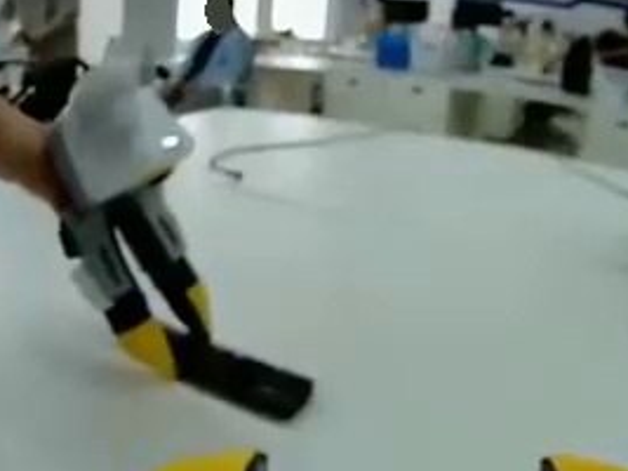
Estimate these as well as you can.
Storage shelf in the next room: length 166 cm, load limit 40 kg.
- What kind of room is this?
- A lab or office workspace
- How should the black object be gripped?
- Close the fingertips gently around its narrow sides and keep a steady hold before lifting.
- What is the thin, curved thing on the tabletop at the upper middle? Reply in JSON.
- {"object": "cable"}
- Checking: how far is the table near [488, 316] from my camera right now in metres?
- 0.41 m
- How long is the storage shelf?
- The storage shelf is 166 cm long.
